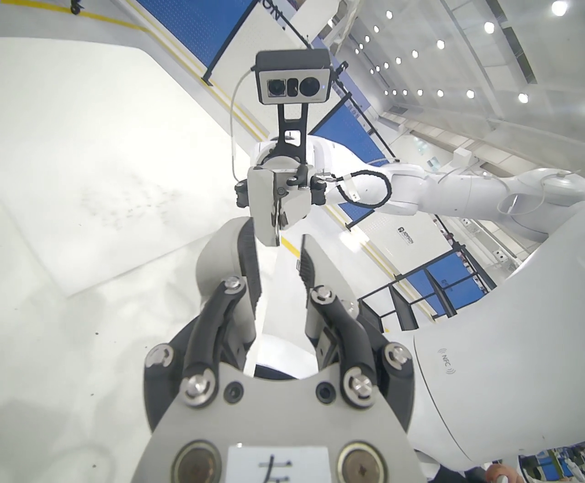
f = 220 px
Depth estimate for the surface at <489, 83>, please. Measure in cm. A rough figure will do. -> 373cm
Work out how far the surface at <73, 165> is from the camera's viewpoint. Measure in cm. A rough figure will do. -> 26cm
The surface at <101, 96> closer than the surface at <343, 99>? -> yep
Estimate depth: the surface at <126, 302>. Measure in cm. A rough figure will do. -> 23cm
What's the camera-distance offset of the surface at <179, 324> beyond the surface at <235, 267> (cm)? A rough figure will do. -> 17cm
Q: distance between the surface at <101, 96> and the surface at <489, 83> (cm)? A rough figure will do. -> 605cm
